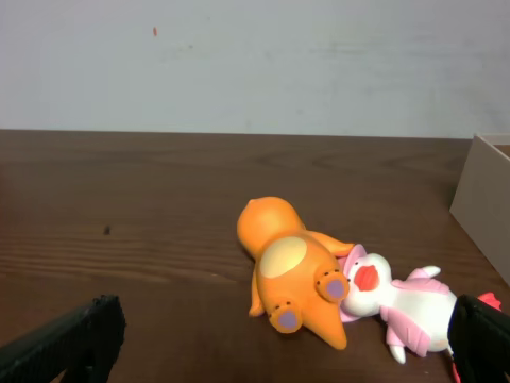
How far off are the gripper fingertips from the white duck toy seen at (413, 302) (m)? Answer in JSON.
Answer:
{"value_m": 0.196}
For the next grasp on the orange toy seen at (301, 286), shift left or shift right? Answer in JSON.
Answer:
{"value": "right"}
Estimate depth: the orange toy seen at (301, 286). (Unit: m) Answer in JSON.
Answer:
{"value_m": 0.244}
